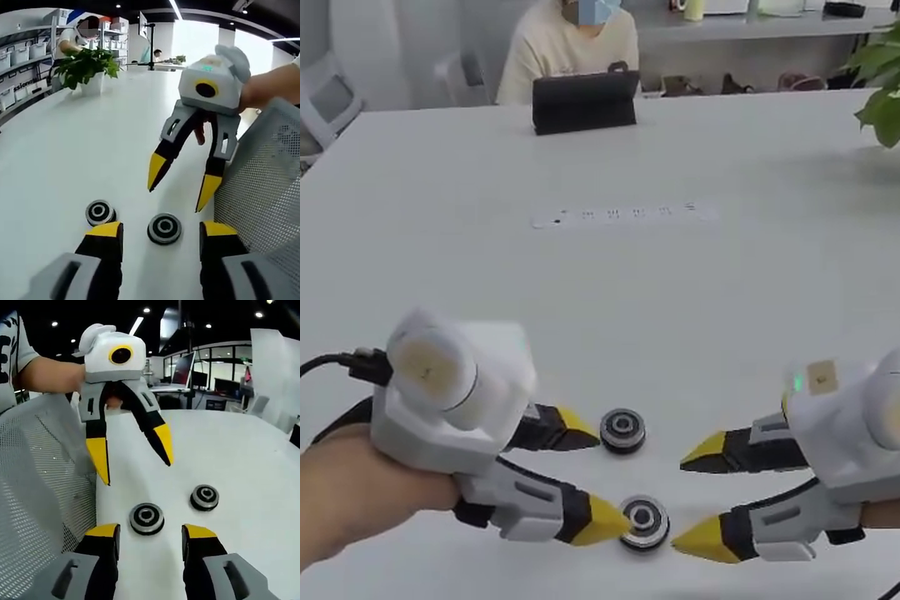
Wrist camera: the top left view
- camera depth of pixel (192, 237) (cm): 17
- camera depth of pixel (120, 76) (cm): 131
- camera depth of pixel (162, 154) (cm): 18
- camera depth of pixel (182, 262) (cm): 14
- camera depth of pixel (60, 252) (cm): 14
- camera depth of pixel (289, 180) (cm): 12
